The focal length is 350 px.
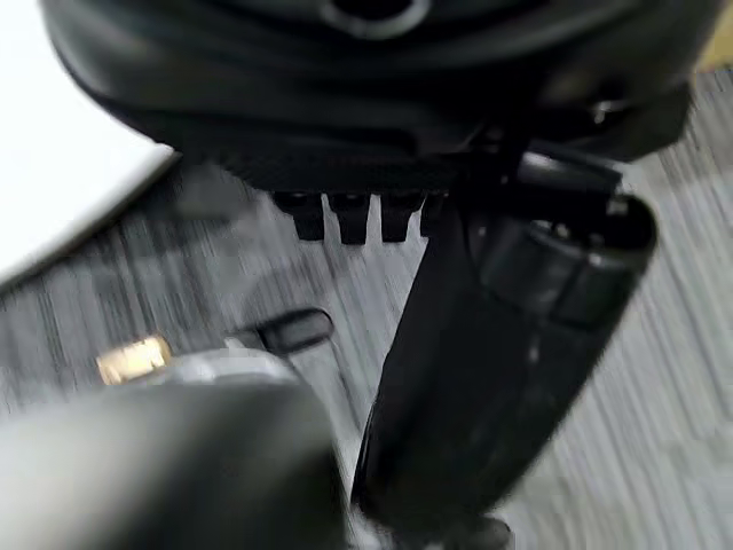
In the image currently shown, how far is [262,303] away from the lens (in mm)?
621

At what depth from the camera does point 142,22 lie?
0.136ft

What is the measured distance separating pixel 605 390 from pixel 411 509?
702mm

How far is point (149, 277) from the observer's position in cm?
61.4

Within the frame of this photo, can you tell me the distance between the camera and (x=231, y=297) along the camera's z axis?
2.030 feet

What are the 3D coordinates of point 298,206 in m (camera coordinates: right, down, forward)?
(-0.030, -0.029, 0.119)

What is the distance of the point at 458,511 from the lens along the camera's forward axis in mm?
73

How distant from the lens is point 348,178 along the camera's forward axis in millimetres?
78

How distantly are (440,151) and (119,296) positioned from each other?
72.7 centimetres

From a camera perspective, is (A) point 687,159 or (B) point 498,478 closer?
(B) point 498,478

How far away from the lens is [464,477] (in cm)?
6.8

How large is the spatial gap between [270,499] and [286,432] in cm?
1.5

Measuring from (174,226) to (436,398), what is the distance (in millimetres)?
697

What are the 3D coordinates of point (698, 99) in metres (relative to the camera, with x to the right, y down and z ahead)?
(0.660, -0.404, 0.726)

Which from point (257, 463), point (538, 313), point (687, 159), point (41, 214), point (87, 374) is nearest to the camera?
point (538, 313)

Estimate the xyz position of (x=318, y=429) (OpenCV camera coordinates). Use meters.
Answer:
(-0.021, 0.044, 0.110)

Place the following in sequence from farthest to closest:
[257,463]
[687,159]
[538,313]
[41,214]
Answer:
1. [687,159]
2. [41,214]
3. [257,463]
4. [538,313]

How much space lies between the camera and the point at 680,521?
62.1 centimetres

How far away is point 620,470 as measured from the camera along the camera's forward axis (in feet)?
2.054

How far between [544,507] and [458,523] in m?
0.683

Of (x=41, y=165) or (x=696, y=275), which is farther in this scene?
(x=696, y=275)

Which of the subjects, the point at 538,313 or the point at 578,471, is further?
the point at 578,471

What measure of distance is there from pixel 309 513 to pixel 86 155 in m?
0.308
